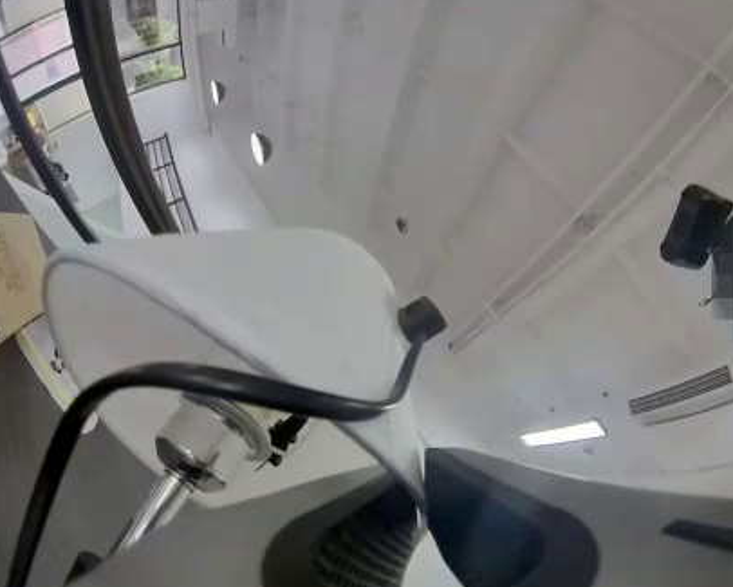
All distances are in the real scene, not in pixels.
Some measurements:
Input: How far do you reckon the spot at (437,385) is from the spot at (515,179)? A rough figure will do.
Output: Approx. 3.2 meters
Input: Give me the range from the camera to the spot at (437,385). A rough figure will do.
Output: Approx. 4.1 meters
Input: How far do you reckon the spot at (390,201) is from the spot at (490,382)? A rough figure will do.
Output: Approx. 3.2 meters
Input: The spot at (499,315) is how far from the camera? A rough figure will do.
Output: Approx. 3.1 meters
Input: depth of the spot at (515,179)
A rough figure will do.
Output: Approx. 2.4 meters
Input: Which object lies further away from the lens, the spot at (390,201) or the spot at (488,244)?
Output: The spot at (390,201)
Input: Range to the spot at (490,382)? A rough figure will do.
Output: Approx. 3.7 meters
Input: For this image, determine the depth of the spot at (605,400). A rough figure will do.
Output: Approx. 2.1 meters
